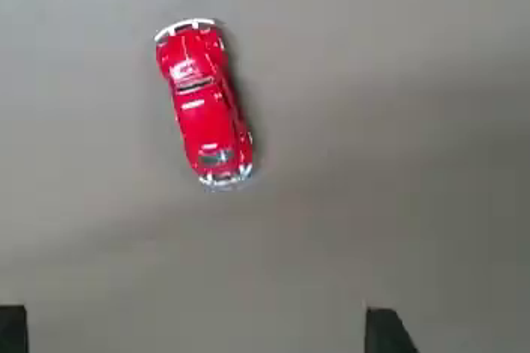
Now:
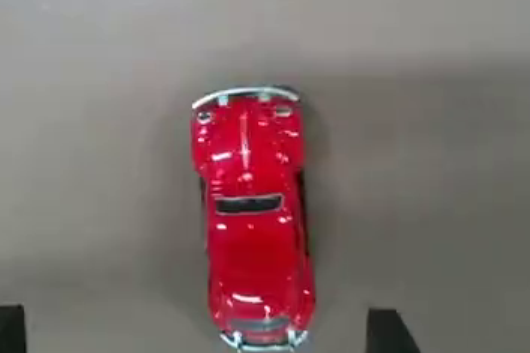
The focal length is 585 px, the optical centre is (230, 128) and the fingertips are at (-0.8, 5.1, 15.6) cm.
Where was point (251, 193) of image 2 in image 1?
[195, 80]
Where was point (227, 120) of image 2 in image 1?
[175, 41]
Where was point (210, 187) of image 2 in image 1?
[173, 86]
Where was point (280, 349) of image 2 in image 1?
[236, 180]
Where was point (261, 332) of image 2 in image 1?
[222, 165]
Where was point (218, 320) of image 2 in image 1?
[196, 168]
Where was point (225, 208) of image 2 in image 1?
[183, 92]
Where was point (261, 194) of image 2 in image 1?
[201, 78]
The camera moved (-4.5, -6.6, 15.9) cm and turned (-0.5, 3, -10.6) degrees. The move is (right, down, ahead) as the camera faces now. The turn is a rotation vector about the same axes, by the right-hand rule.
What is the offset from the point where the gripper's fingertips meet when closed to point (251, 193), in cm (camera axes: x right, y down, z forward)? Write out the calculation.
Same point in image 1: (195, 80)
Lens distortion: small
Corrected for the turn = (195, 80) rotated by (0.5, -3, 10.6) degrees = (174, 66)
Disparity in y = 66 - 193 = -127 px
Pixels from centre = 66 - 128 = -62 px
Depth = (focal length * move down - pixels from centre * move ahead) / disparity = (585 * (-6.6) - (-62) * 15.9) / (-127) = (-3861 - (-985.8)) / (-127) = -2875.2 / (-127) = 22.6 cm
Right of the camera = (x - centre x) * depth / focal length = (251 - 230) * 22.6 / 585 = 0.8 cm
Down from the camera = (y - centre y) * depth / focal length = (193 - 128) * 22.6 / 585 = 2.5 cm
From the fingertips = (right, down, depth) - fingertips = (0.8, 2.5, 22.6) - (-0.8, 5.1, 15.6) = (1.6, -2.6, 7.0) cm
Between the fingers? no
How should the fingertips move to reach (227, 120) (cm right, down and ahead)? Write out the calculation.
Same point in image 1: (175, 41)
Lens distortion: small
Corrected for the turn = (175, 41) rotated by (0.5, -3, 10.6) degrees = (162, 24)
Disparity in y = 24 - 120 = -96 px
Pixels from centre = 24 - 128 = -104 px
Depth = (focal length * move down - pixels from centre * move ahead) / disparity = (585 * (-6.6) - (-104) * 15.9) / (-96) = (-3861 - (-1653.6)) / (-96) = -2207.4 / (-96) = 23.0 cm
Right of the camera = (x - centre x) * depth / focal length = (227 - 230) * 23.0 / 585 = -0.1 cm
Down from the camera = (y - centre y) * depth / focal length = (120 - 128) * 23.0 / 585 = -0.3 cm
From the fingertips = (right, down, depth) - fingertips = (-0.1, -0.3, 23.0) - (-0.8, 5.1, 15.6) = (0.7, -5.4, 7.4) cm
Between the fingers? no
